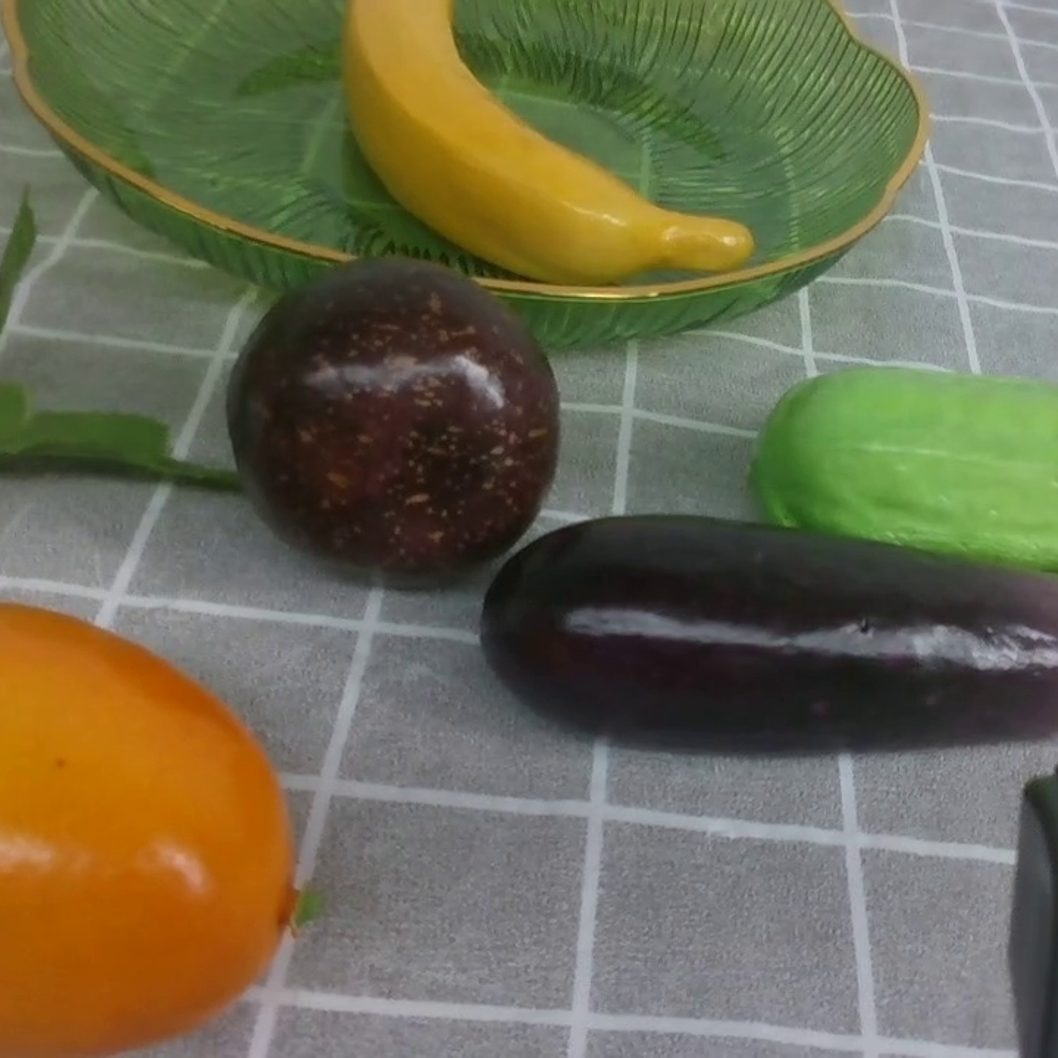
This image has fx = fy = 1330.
1. Should a gripper that must stay clear of the banana avoid moving right from the eggplant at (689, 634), as seen by the camera?
no
2. If you traced a finger across the picture starting from its left side, would it hit the banana after the eggplant?
no
3. Scanning this photo from bottom to top, which of the maroon fruit at (396, 428) or the banana do you reach last?
the banana
